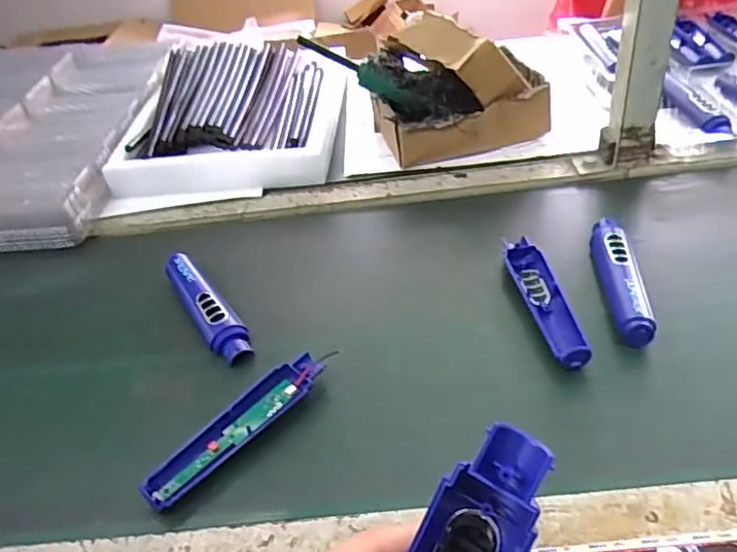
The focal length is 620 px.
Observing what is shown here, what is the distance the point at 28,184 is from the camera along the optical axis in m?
0.83

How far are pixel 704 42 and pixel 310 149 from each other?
2.153 ft

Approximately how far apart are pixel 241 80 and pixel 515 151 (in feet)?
1.49

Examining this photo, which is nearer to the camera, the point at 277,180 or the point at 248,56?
the point at 277,180

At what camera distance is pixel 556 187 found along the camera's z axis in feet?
2.49

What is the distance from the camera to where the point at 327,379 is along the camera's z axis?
55.9 cm

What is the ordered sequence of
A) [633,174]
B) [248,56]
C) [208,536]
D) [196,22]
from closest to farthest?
[208,536]
[633,174]
[248,56]
[196,22]

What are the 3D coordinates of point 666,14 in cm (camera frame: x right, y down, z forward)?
(30.7, -26.9, 64.3)

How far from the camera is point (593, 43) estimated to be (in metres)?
0.97

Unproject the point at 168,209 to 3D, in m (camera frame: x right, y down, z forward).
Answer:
(-0.254, -0.084, 0.794)

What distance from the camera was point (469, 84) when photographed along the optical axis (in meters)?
0.77

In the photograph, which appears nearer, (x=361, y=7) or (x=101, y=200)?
(x=101, y=200)

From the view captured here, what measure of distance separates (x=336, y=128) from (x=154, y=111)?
273mm

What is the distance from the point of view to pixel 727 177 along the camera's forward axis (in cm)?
75.2

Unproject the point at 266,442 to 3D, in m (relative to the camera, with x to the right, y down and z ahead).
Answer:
(-0.085, 0.138, 0.520)

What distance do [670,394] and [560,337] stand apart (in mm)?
101

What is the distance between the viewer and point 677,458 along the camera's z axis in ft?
1.51

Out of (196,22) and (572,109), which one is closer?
(572,109)

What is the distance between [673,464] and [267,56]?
0.85 meters

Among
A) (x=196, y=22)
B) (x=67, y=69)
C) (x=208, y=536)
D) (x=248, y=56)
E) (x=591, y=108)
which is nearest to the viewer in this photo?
(x=208, y=536)

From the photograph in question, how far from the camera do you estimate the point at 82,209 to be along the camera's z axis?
2.518 feet

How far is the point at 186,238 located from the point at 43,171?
0.24 meters

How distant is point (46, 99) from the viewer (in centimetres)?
106.3
